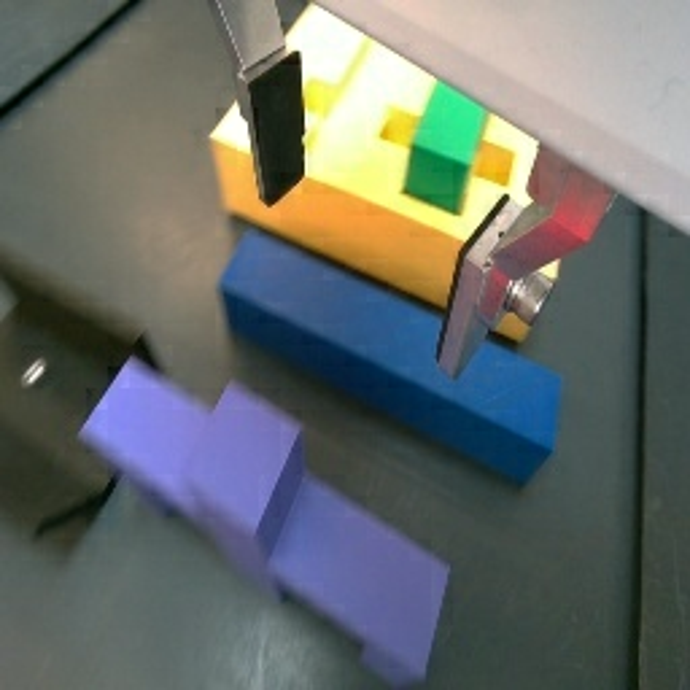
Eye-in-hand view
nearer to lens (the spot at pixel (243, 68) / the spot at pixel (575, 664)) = spot at pixel (243, 68)
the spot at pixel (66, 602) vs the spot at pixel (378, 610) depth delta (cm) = 6
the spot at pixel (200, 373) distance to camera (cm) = 27
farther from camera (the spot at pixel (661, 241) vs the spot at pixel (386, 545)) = spot at pixel (661, 241)
